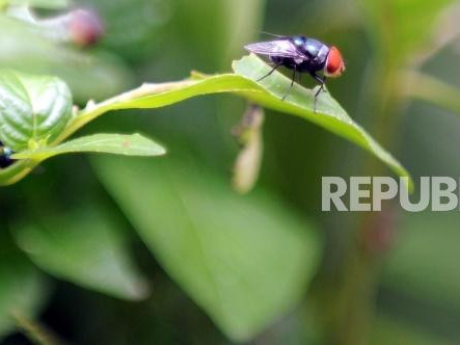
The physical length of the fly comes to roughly 1.0 cm.
